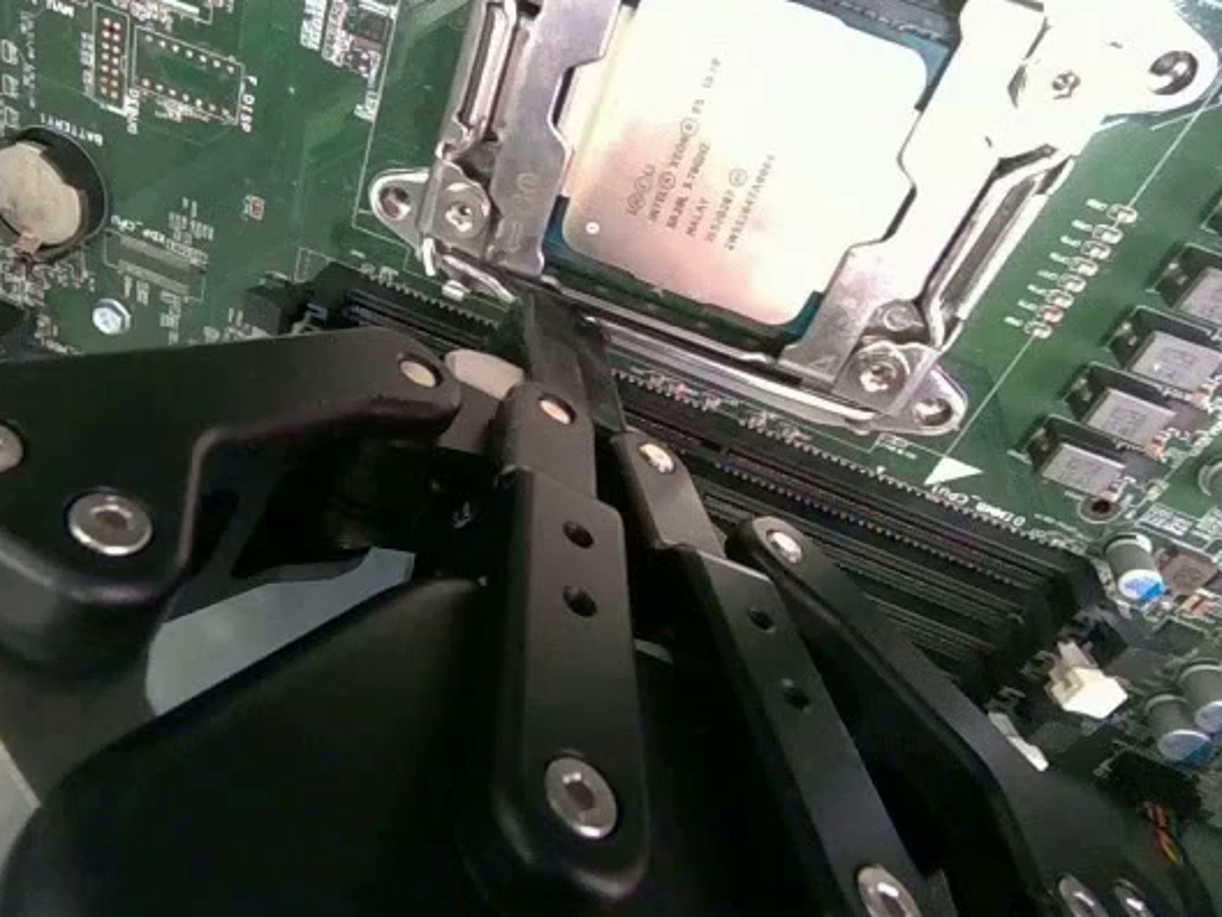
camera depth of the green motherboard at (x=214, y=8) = 14.8cm
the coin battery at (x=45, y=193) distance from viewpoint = 16.8cm
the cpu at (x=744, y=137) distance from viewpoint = 12.8cm
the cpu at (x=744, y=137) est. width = 4.5cm
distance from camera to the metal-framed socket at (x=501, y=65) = 13.4cm
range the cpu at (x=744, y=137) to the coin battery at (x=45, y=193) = 12.4cm
